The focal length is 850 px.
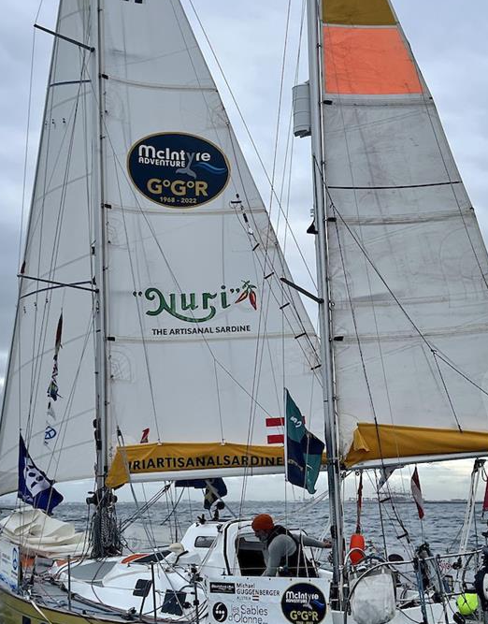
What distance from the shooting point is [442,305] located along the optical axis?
10.9m

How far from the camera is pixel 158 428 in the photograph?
50.8 feet

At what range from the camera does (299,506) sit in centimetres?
1200

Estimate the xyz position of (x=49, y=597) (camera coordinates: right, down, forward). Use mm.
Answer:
(-3019, 4417, 13063)

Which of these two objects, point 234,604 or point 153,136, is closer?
point 234,604

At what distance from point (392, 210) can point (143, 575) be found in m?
6.31

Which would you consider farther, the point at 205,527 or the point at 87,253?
the point at 87,253

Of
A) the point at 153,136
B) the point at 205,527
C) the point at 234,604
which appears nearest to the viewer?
the point at 234,604

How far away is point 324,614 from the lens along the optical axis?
31.5 feet

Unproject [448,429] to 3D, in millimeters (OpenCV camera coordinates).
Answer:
(2520, 1454, 10567)

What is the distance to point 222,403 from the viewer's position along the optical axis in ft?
51.9

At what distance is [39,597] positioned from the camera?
1300 centimetres

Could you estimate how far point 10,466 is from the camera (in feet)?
55.0

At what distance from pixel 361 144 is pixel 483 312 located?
8.73ft

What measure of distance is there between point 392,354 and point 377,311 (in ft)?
1.88

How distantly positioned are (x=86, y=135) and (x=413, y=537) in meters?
27.9

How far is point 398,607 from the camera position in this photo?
1022 cm

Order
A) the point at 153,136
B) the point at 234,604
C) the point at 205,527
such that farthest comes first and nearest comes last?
the point at 153,136 > the point at 205,527 > the point at 234,604

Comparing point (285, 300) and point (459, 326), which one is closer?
point (459, 326)

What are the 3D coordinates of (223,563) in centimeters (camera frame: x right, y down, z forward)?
(-27, 335, 1131)

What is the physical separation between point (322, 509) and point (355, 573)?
6357 centimetres

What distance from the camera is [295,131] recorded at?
11.2 m

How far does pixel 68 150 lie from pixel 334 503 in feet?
34.0
